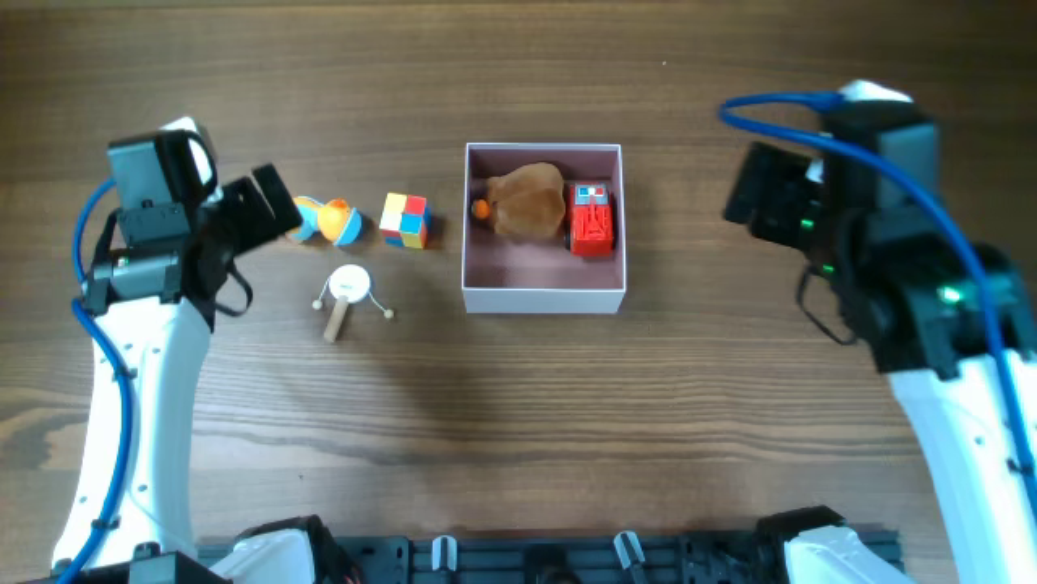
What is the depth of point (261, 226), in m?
0.690
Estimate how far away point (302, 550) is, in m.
0.664
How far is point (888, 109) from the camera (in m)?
0.459
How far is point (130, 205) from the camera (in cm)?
55.2
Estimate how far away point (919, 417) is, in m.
0.427
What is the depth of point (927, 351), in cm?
39.9
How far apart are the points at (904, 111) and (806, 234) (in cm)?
11.5
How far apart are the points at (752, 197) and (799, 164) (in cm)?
4.7
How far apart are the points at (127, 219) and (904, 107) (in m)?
0.545
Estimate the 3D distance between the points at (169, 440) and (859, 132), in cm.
46.0
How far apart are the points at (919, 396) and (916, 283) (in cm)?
6.5
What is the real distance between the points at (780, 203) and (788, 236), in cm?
2.8
